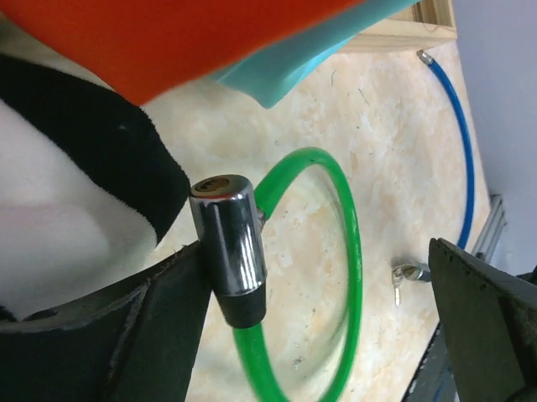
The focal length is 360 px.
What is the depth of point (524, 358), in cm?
8.0
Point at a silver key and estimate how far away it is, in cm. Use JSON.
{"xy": [396, 274], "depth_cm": 42.0}
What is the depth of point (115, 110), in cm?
14.5
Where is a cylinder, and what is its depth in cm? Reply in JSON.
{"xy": [223, 207], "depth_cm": 11.9}
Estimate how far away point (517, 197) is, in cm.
79.8
